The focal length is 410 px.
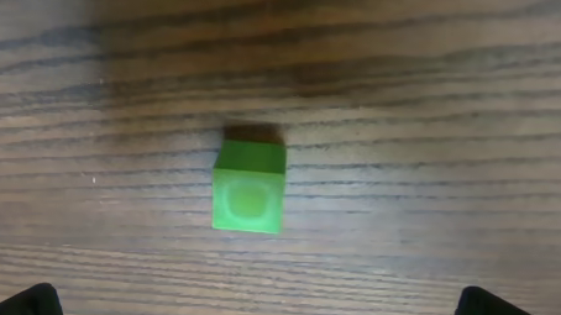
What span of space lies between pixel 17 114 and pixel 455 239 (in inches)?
7.62

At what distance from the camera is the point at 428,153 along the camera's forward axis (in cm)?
16.4

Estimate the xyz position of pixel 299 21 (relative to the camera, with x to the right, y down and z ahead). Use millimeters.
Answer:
(6, -47, 144)

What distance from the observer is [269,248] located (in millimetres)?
186

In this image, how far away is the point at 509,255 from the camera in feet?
0.60

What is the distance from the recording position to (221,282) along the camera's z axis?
196mm

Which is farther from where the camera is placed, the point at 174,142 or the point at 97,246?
the point at 97,246

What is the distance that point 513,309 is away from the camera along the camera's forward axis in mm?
83

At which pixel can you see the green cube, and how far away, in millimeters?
(250,188), 143 millimeters

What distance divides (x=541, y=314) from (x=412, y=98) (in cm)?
13.4

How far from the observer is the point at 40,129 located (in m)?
0.16

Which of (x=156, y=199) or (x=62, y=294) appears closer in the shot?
(x=156, y=199)

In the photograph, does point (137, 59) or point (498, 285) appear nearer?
point (137, 59)

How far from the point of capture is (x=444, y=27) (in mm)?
144

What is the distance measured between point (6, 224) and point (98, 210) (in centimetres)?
4.8

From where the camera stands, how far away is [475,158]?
165 millimetres

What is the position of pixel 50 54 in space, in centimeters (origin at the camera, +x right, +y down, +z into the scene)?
(-8.7, -3.9, 15.0)

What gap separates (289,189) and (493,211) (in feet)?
0.28
